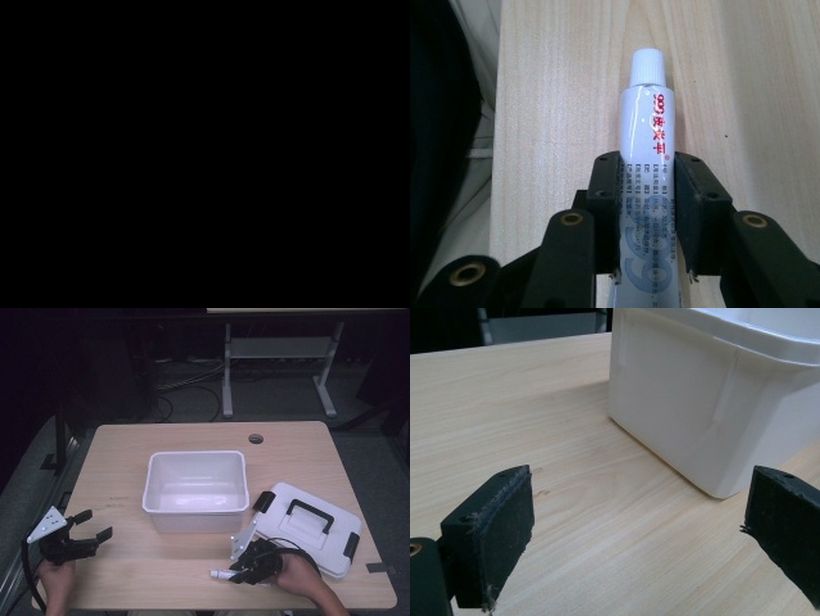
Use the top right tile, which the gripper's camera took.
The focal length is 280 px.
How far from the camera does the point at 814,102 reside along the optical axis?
115mm

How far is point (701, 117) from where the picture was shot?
4.68 inches

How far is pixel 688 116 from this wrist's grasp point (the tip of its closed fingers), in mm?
32

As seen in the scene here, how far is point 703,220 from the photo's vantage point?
0.066 m

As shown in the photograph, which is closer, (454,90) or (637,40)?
(637,40)

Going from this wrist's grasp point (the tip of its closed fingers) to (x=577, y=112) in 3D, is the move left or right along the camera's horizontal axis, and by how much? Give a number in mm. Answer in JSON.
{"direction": "left", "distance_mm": 27}

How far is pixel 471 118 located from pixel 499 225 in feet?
0.455

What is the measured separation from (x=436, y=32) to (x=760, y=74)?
228 millimetres

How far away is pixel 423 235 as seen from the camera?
0.188 metres

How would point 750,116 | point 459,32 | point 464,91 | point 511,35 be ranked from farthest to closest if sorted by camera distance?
point 459,32, point 464,91, point 511,35, point 750,116

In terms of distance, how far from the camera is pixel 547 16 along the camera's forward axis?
5.49 inches

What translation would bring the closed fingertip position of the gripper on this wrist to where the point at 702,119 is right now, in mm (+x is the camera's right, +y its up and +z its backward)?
(27, 21, -6)

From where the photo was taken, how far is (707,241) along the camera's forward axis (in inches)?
2.67

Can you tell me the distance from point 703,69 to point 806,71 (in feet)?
0.143

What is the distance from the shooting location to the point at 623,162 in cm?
8.6

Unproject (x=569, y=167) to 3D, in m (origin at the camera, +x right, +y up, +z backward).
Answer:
(-0.019, -0.006, -0.120)

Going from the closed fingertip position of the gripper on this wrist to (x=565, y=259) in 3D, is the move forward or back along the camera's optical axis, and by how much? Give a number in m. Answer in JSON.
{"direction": "back", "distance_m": 0.059}

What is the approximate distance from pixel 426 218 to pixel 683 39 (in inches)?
7.71

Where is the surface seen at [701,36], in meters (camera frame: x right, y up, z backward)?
(0.040, 0.054, -0.128)

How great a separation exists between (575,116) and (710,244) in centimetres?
8.1

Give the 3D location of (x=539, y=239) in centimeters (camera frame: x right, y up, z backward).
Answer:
(-3.1, -3.5, -11.5)

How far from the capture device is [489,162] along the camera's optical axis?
9.05 inches

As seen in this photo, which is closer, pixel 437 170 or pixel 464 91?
pixel 437 170

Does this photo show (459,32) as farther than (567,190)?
Yes

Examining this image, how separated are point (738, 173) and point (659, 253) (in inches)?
2.17

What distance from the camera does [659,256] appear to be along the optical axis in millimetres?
77

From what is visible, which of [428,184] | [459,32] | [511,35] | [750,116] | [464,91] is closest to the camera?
[750,116]
